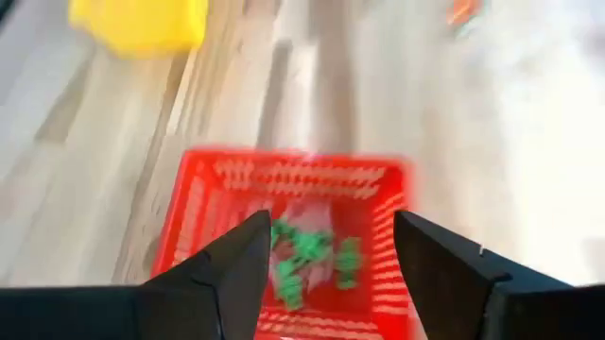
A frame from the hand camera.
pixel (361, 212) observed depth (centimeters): 24
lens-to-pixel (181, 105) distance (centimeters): 29
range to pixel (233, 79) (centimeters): 30
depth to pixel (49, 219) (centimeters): 25
